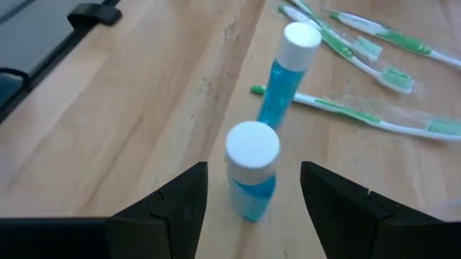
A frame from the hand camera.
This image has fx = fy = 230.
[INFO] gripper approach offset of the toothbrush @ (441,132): 3.4 inches.
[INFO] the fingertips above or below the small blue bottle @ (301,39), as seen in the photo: Below.
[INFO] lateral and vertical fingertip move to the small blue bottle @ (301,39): Right 1.1 inches, up 2.3 inches.
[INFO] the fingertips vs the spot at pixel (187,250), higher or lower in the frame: Higher.
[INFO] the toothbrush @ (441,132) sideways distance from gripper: Right 6.5 inches.
